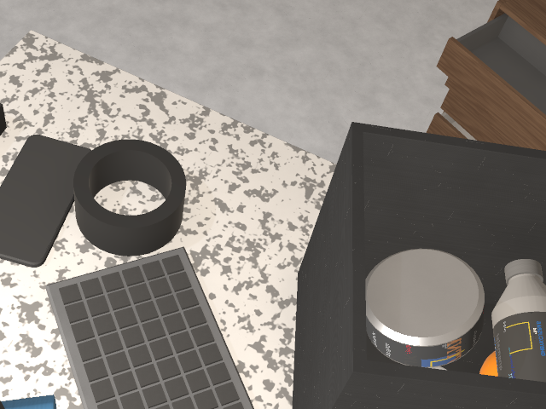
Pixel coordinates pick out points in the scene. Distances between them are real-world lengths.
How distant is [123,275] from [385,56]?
66.19 inches

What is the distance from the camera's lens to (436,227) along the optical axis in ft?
2.22

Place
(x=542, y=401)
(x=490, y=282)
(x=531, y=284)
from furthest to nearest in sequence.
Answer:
(x=490, y=282), (x=531, y=284), (x=542, y=401)

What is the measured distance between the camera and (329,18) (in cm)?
232.1

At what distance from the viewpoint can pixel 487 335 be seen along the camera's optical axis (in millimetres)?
755

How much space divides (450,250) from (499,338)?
4.04 inches

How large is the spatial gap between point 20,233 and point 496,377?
1.486 ft

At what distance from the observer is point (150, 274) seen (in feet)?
2.36

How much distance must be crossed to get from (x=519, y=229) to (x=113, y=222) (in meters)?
0.35

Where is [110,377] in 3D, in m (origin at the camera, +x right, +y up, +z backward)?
(-0.135, -0.144, -0.661)

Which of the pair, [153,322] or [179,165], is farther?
[179,165]

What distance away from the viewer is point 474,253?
707 millimetres

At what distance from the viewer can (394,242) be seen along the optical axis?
0.70 meters

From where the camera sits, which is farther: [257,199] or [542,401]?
[257,199]

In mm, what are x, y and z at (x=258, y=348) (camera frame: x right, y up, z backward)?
(-13, -130, -713)

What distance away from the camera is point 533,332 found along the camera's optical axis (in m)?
0.61

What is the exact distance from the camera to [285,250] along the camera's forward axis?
778mm
